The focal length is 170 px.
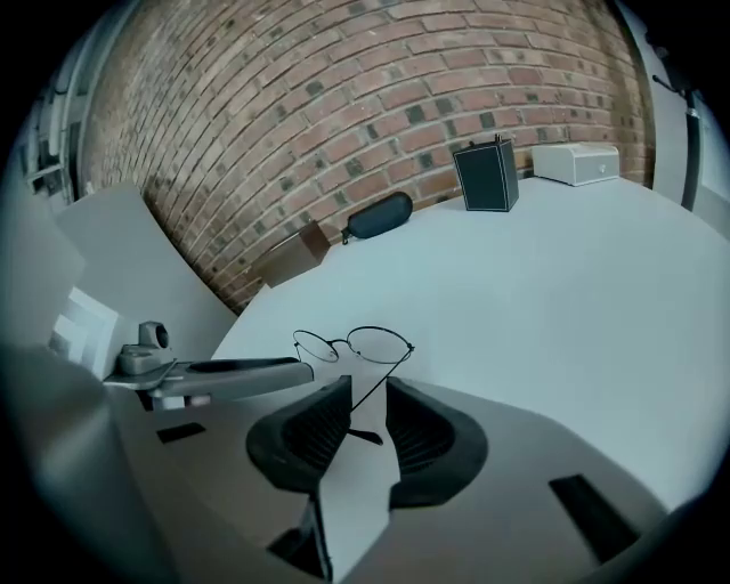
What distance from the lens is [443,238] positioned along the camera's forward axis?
27.4cm

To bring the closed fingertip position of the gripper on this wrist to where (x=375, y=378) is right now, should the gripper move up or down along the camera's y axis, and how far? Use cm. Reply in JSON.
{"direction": "down", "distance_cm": 3.0}

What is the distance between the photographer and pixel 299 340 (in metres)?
0.25

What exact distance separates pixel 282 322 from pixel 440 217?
39.4 cm

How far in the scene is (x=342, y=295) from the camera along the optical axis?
0.933 ft

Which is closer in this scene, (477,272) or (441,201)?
(477,272)

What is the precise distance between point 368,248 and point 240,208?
0.46 m

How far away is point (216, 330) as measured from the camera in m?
0.58

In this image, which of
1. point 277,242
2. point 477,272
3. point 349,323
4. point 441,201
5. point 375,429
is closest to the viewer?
point 375,429

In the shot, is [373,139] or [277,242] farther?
[277,242]

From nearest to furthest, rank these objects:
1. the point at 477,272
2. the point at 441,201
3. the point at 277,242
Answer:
the point at 477,272
the point at 441,201
the point at 277,242

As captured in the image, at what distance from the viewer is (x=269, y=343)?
0.28m

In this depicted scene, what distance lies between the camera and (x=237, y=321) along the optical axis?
17.71 inches

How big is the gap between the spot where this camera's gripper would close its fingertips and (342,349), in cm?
9.9

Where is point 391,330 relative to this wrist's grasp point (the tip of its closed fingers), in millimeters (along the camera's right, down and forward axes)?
(33, -11, 83)

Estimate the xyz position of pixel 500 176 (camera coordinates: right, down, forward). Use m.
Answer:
(0.213, -0.189, 0.207)

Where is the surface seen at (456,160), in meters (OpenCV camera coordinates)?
(0.157, -0.237, 0.243)

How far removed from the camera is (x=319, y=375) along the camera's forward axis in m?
0.19

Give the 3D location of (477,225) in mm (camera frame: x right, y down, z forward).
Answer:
(188, -117, 259)

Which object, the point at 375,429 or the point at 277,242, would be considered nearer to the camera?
the point at 375,429

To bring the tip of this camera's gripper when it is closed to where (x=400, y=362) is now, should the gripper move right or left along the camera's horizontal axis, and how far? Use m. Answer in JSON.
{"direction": "right", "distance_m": 0.038}

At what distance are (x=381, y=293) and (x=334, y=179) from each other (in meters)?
0.36

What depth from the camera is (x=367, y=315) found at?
0.736 feet

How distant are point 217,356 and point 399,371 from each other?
1.561ft

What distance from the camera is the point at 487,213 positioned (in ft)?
0.88

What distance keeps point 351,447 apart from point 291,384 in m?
0.08

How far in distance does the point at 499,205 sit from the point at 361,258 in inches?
11.23
